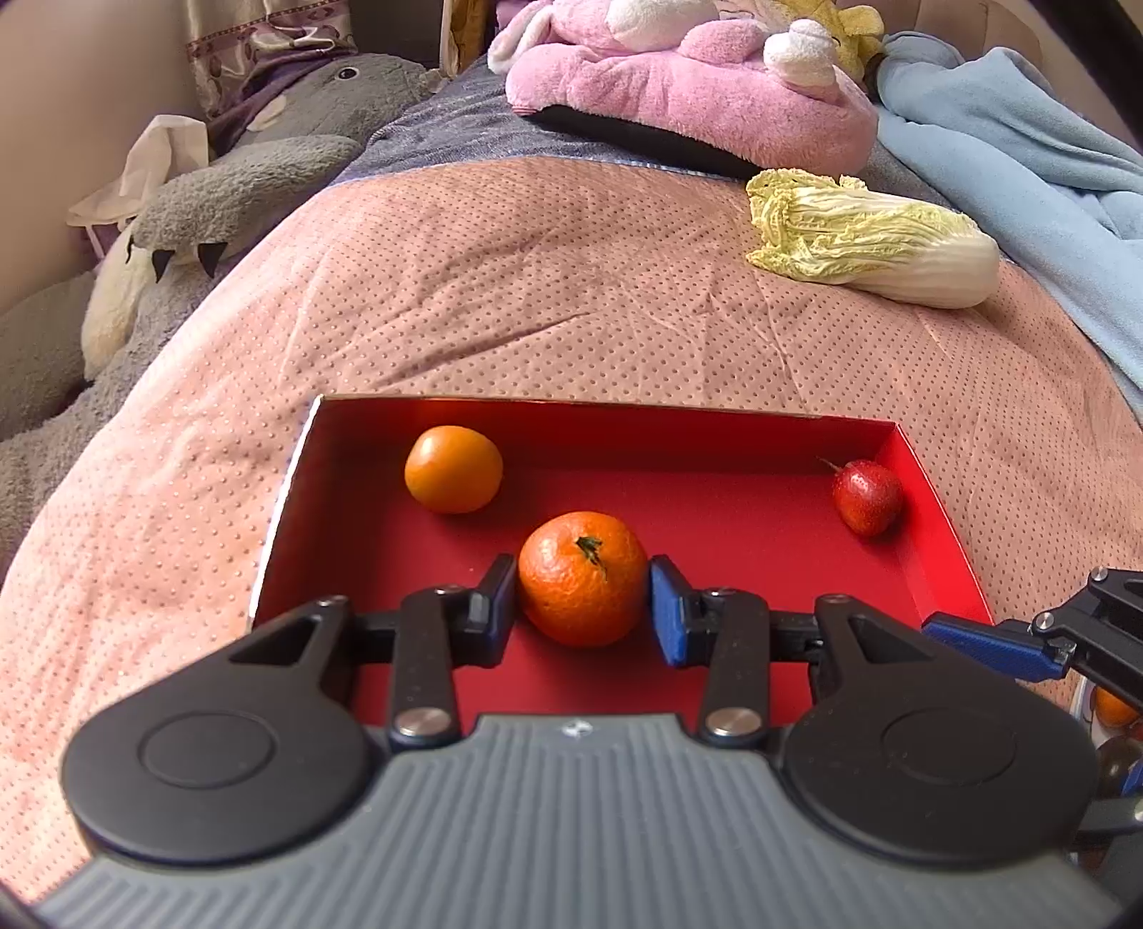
- In the horizontal range covered by the small red fruit seen at x=866, y=495 and the smooth orange seen at x=455, y=467, is the small red fruit seen at x=866, y=495 at the left or right end?
(1) right
(2) left
- (1) right
- If the image were rotated 90 degrees counterclockwise, would the tangerine seen at x=581, y=579 be above or below the small red fruit seen at x=866, y=495?
(1) below
(2) above
- (1) below
- If I push the red tray seen at x=936, y=502 from its left side, will it move away from the centre or toward the centre of the photo?
(1) away from the centre
(2) toward the centre
- (1) away from the centre
